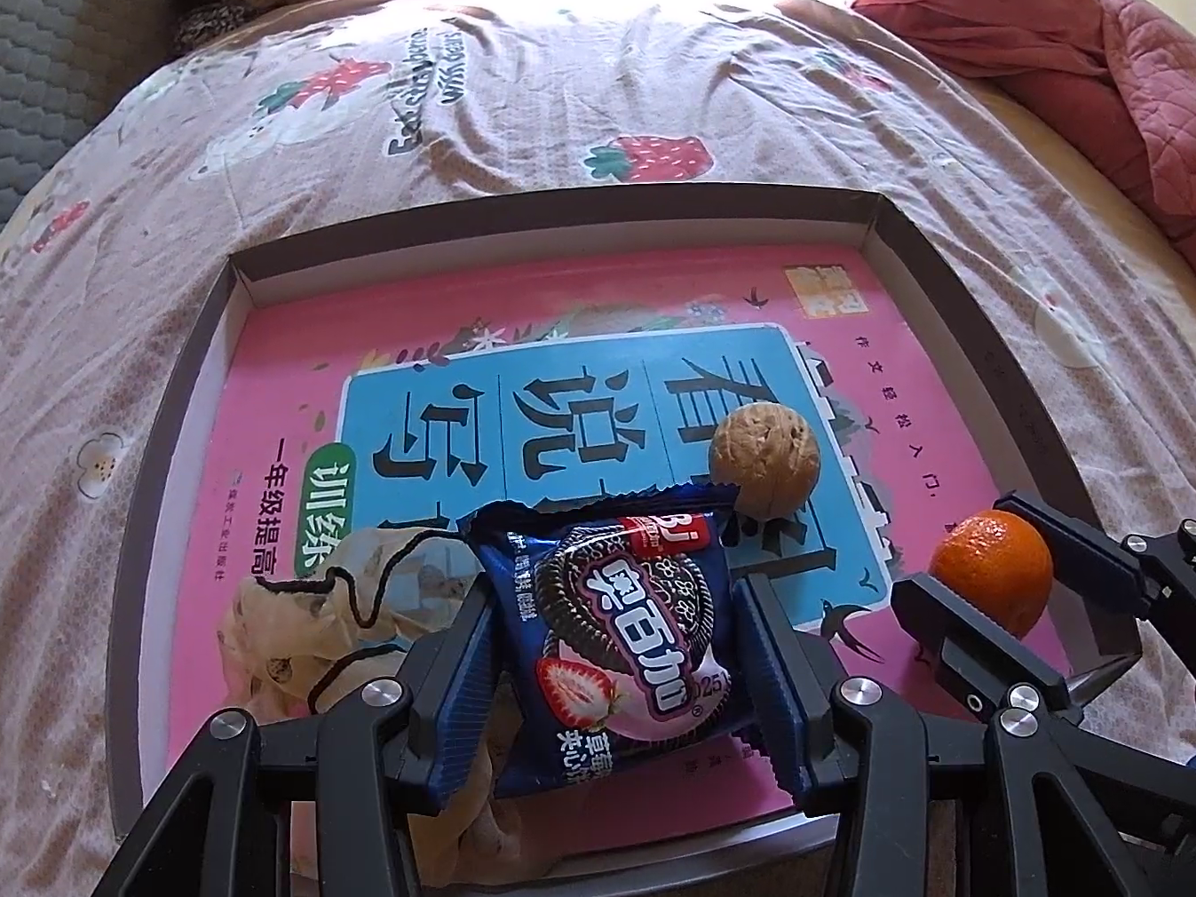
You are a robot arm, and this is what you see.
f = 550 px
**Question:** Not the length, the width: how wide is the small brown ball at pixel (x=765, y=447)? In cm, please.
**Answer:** About 3.1 centimeters.

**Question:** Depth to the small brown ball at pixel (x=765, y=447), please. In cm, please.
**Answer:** About 14.6 centimeters.

